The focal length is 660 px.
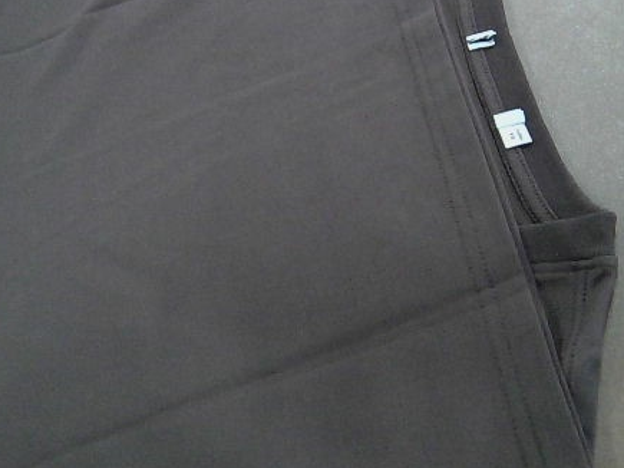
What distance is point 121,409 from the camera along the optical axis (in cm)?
31.7

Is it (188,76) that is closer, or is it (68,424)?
(68,424)

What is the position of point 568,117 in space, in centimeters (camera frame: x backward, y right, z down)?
(-29.4, 11.6, -5.3)

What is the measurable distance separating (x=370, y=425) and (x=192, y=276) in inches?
4.59

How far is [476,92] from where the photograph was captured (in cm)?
31.5

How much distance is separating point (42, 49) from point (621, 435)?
408 mm

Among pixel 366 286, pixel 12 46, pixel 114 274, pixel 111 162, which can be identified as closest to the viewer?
pixel 366 286

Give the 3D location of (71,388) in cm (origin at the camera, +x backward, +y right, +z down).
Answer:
(-33.2, -11.7, 7.5)

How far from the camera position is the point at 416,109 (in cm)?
32.2

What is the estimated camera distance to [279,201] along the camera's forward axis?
33.1 cm

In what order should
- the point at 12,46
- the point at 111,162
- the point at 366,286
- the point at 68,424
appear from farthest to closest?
1. the point at 12,46
2. the point at 111,162
3. the point at 68,424
4. the point at 366,286

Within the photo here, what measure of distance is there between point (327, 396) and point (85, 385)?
12.5 cm

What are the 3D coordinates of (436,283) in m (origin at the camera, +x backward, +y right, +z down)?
(-0.285, 0.054, 0.021)

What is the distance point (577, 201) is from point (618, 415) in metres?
0.09

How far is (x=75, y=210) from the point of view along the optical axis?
378 mm

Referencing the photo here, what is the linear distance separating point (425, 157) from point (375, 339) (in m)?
0.09

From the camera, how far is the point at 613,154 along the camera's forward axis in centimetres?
28.1

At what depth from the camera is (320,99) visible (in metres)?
0.35

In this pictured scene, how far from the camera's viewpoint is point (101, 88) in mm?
410

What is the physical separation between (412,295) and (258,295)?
0.07 metres

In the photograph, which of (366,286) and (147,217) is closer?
(366,286)

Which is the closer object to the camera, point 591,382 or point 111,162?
point 591,382

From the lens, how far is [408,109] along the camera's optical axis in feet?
1.06
